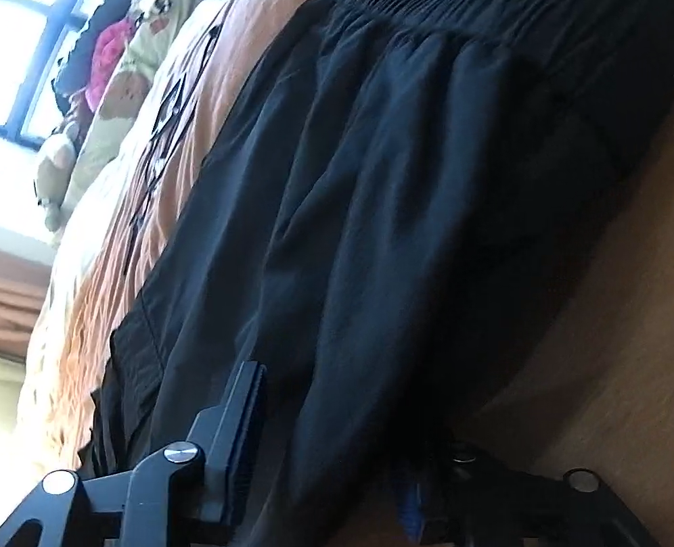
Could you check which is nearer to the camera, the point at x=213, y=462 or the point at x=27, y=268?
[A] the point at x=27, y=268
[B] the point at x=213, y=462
B
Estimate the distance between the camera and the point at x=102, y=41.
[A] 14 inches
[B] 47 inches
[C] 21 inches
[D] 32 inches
B
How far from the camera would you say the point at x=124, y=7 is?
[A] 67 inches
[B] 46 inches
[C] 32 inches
B
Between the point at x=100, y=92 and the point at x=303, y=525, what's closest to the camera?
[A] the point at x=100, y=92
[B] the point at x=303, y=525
B
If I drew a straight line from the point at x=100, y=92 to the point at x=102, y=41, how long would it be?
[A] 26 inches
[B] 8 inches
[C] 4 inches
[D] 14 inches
B
